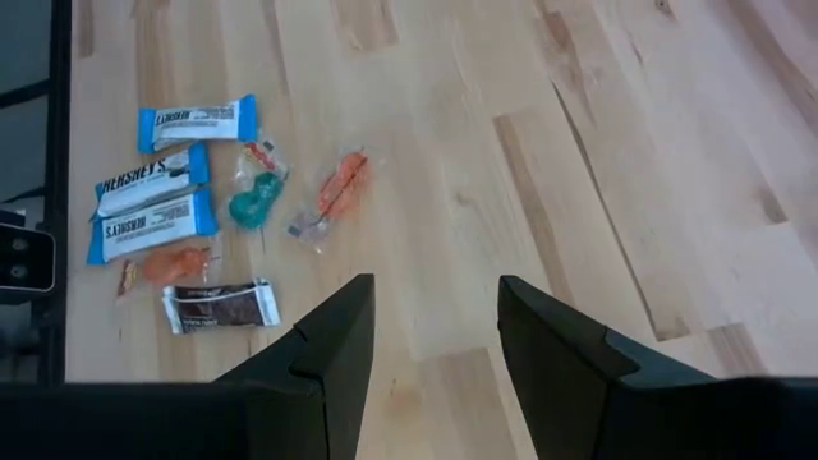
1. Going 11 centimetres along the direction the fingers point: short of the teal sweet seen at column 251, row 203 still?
Yes
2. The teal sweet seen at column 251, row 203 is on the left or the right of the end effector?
Left
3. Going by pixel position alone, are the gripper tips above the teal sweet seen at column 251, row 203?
No
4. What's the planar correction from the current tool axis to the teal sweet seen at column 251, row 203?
Left 11.5 centimetres; down 2.6 centimetres
